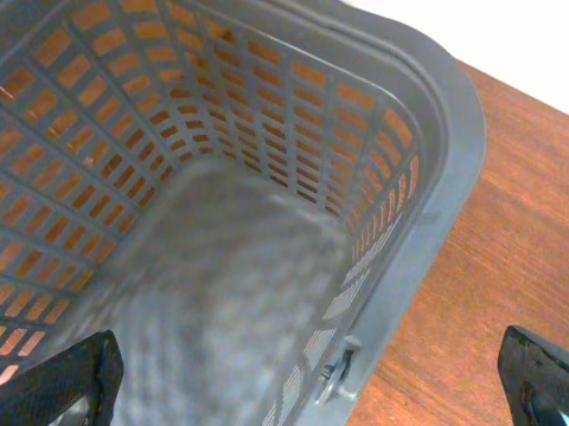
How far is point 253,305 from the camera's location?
0.414 m

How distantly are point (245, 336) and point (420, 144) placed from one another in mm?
280

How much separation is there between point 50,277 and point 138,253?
0.284 ft

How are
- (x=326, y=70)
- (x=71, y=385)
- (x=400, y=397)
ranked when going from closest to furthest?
(x=71, y=385) → (x=326, y=70) → (x=400, y=397)

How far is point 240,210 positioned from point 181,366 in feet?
0.581

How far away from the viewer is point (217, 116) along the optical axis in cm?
40.7

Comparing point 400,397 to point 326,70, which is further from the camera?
point 400,397

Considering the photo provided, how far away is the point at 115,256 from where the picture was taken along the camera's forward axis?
44.2 centimetres

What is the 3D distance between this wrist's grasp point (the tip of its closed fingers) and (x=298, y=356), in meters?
0.316

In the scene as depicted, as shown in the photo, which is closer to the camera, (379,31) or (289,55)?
(379,31)

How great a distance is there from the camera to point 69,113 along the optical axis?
1.085 feet

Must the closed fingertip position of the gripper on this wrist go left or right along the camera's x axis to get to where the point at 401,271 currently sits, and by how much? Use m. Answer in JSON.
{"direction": "right", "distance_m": 0.042}

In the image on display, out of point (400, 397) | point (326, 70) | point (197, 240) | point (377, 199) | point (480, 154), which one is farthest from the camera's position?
point (197, 240)

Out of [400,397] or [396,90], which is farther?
[400,397]

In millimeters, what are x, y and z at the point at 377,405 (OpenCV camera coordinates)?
(97, 199, 389)

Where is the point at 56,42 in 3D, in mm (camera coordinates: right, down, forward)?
(-164, -123, 288)

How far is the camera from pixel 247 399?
38.3 cm

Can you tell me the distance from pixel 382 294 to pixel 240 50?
0.710 ft

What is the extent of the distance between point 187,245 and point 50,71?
221 mm

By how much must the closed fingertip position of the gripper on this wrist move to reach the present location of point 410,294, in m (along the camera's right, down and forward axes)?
(0.045, -0.001, 0.059)

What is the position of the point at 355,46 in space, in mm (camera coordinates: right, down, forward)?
(41, -97, 221)

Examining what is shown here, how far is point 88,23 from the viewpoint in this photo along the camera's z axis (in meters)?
0.297

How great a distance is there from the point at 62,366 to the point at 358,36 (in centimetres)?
21.0

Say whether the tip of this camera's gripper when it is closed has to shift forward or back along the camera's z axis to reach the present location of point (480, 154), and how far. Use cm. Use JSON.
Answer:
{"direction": "forward", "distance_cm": 7.9}

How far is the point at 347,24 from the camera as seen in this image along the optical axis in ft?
0.721

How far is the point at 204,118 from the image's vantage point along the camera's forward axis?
413 mm

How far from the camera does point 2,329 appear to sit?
14.89 inches
